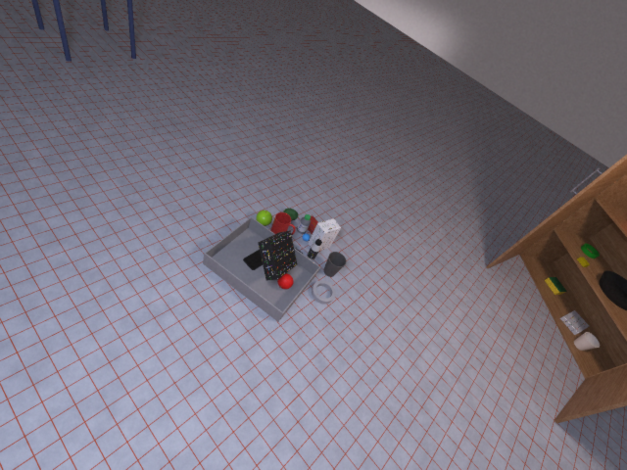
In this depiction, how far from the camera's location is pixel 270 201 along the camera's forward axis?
68.25 inches

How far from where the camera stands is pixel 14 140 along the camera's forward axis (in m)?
1.452

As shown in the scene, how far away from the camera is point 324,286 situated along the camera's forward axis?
58.60 inches

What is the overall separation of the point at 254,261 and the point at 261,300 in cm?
21.7

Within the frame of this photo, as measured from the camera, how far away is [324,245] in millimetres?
1600

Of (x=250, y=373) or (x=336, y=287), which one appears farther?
(x=336, y=287)

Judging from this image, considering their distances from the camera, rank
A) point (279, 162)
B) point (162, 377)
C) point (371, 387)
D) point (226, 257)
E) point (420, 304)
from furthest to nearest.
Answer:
point (279, 162)
point (420, 304)
point (226, 257)
point (371, 387)
point (162, 377)

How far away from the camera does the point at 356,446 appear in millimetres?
1108

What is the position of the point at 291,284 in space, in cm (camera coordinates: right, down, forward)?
(-9.3, 20.9, 137.8)

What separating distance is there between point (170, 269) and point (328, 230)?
27.13 inches

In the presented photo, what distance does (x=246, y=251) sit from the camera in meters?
1.473

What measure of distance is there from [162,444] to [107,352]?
0.337 metres

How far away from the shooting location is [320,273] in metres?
1.532

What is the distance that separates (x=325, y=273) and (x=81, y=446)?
3.349 ft

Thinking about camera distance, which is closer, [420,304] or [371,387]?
[371,387]

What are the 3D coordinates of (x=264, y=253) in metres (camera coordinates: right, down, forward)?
(-0.195, 0.071, 1.284)

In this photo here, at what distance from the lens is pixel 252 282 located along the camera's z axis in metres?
1.380
